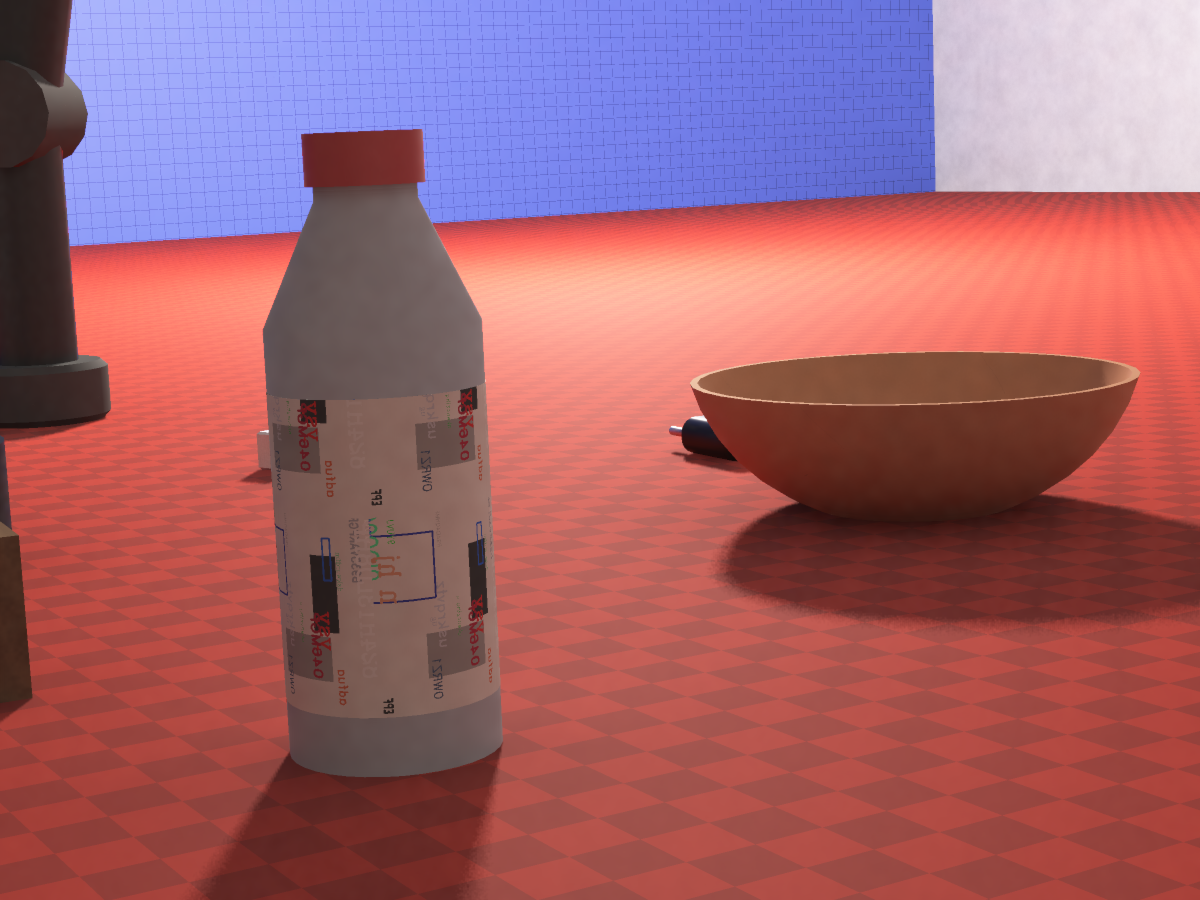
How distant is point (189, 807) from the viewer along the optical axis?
1.612ft

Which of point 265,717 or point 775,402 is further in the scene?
point 775,402

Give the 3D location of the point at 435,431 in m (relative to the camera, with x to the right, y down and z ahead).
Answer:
(-0.040, -0.004, 0.501)

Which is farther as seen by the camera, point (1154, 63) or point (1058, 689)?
point (1154, 63)

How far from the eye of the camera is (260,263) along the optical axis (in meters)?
2.852

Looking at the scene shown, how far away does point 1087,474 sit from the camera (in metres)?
0.898

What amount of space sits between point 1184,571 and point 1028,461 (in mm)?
90

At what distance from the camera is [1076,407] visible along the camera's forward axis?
2.519 ft

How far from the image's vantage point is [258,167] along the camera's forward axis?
12.608ft

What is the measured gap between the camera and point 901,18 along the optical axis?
15.031ft

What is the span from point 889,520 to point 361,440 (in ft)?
1.170

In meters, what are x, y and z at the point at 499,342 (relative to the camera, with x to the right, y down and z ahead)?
(-0.077, -0.083, 1.594)

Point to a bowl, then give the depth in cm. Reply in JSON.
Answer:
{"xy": [915, 440], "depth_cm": 75.8}

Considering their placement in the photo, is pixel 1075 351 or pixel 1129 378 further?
pixel 1075 351

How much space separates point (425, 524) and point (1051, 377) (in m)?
0.455

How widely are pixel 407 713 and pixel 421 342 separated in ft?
0.299

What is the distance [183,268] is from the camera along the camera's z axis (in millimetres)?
2806

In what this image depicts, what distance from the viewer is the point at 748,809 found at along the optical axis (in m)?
0.473
